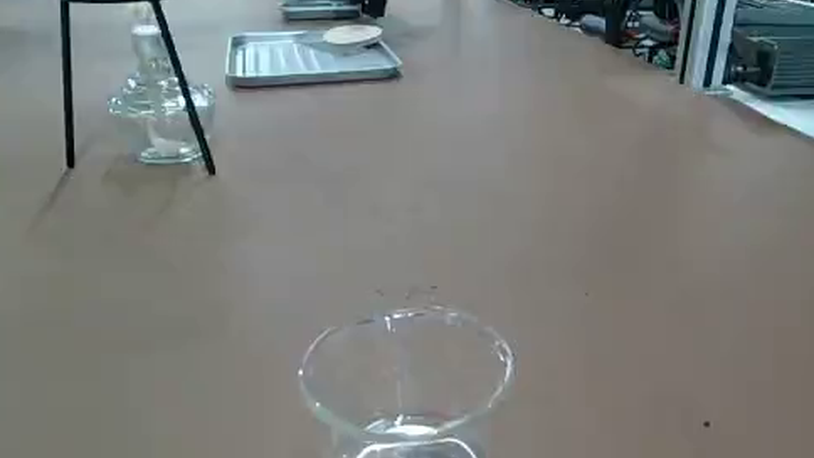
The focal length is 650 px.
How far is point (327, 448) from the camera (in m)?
0.248
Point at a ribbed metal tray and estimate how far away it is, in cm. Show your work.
Pixel: (263, 58)
Opposite edges: (225, 60), (393, 54)
Span in pixels = √((393 − 225)² + (60 − 54)²) = 168 px
Real span ≈ 20.6 cm
Distance = focal length × real span / span in pixels = 650 × 20.6 / 168 = 79.7 cm
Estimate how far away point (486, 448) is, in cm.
24.7
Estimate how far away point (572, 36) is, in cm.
100.1
